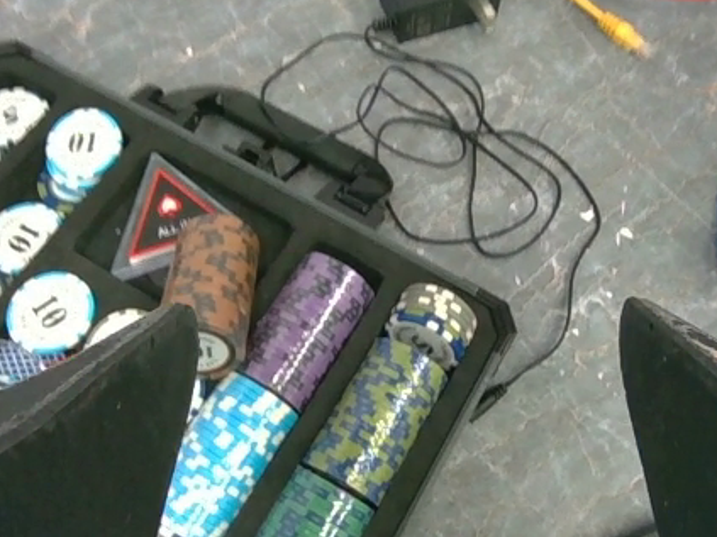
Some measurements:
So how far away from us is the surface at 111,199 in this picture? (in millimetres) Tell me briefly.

From where the picture was taken, the surface at 111,199 is about 384 mm away.

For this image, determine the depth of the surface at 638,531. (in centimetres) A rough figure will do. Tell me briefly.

The surface at 638,531 appears at a camera distance of 37 cm.

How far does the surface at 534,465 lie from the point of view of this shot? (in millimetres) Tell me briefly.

The range from the camera to the surface at 534,465 is 382 mm.

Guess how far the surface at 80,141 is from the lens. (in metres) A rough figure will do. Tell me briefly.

The surface at 80,141 appears at a camera distance of 0.40 m.

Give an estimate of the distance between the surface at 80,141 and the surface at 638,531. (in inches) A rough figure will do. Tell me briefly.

Measured in 3D, the distance from the surface at 80,141 to the surface at 638,531 is 14 in.

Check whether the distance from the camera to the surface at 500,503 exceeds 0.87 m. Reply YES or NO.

NO

